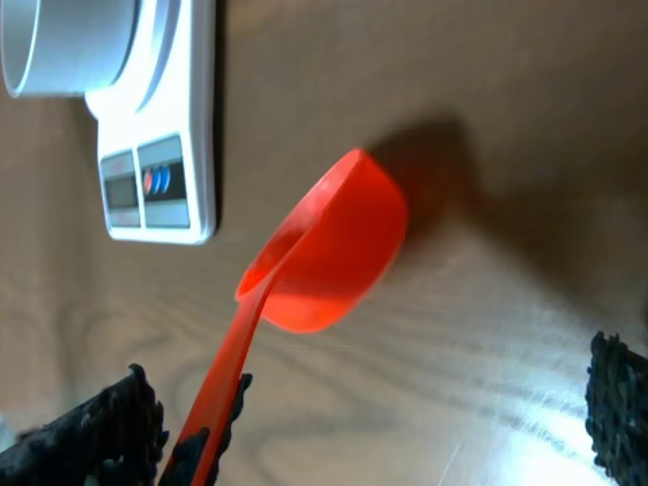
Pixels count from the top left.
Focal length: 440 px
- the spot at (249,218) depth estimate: 9 inches
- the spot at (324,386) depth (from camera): 8 inches
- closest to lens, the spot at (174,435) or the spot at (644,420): The spot at (644,420)
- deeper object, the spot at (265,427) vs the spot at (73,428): The spot at (265,427)
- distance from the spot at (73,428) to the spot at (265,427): 7 inches
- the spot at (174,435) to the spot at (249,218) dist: 7 inches
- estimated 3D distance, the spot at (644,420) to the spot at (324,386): 6 inches
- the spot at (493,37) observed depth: 5 inches
